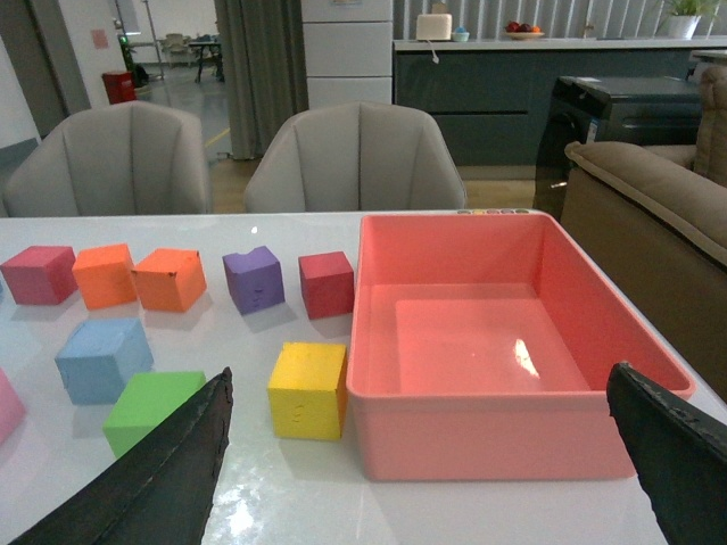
Prompt: Point <399, 151> is it farther from camera than the blue block seen at <104, 358>? (yes/no)
Response: yes

Prompt: How far from the camera would you say point <505, 462> is (millimeters)?
Response: 349

Prompt: Point <602, 167> and point <390, 294>: which one is nearer to the camera?
Response: point <390, 294>

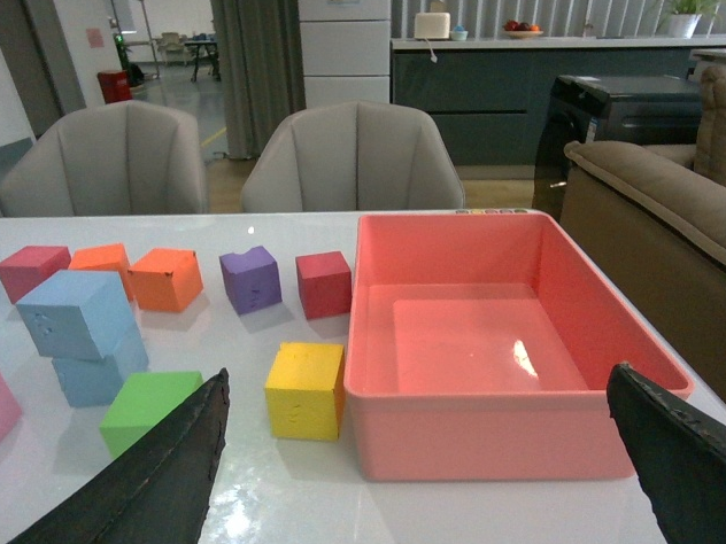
Prompt: The pink plastic bin seen at <373, 422> is it farther from camera than point <628, 115>? (yes/no)
Response: no

Prompt: How far from the camera would you say point <492, 486> is (millimeters)?
Response: 366

Prompt: Point <639, 160> and point <510, 440>: which one is nearer to the camera?
Response: point <510, 440>

